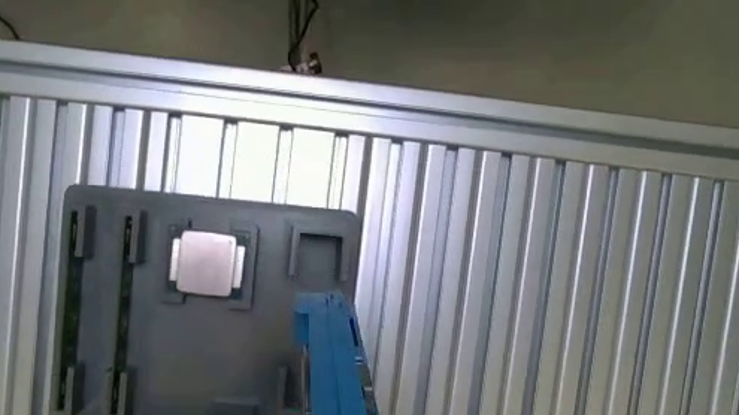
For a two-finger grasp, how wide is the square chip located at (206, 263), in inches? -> To grasp the square chip located at (206, 263), the gripper must open about 1.9 inches.
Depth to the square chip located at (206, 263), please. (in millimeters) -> The range from the camera to the square chip located at (206, 263) is 394 millimeters.
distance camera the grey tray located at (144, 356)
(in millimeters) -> Looking through the camera, the grey tray located at (144, 356) is about 409 millimeters away.
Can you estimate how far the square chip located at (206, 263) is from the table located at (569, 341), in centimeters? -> The actual distance between the table located at (569, 341) and the square chip located at (206, 263) is close to 26.8 centimeters.
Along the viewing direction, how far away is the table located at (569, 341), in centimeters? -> The table located at (569, 341) sits 42.8 centimeters from the camera.
